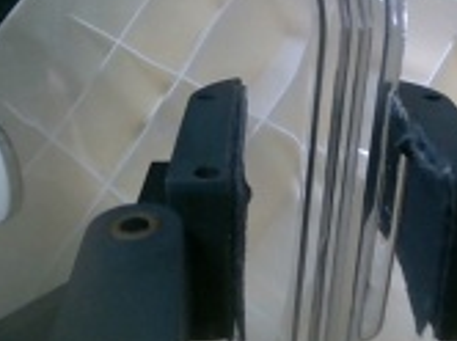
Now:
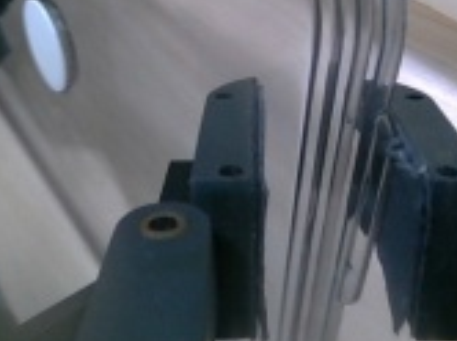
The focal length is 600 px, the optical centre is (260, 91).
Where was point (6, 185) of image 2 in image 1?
out of view
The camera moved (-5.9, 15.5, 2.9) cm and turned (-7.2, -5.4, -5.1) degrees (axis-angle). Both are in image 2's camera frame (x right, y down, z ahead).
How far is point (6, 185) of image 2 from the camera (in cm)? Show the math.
In image 1: out of view, so can't triangulate
Estimated depth ≈ 32.5 cm
